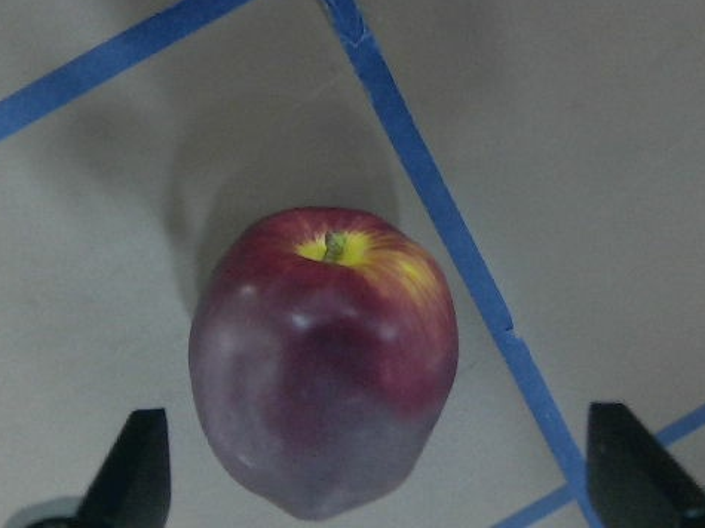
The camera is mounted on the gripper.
Operator: Is my end effector aligned on the dark maroon-red apple inside 30 mm?
Robot: Yes.
Operator: How much reach is still needed along the approach axis to get level with the dark maroon-red apple? No need to be exact.
Robot: About 23 mm, forward only.
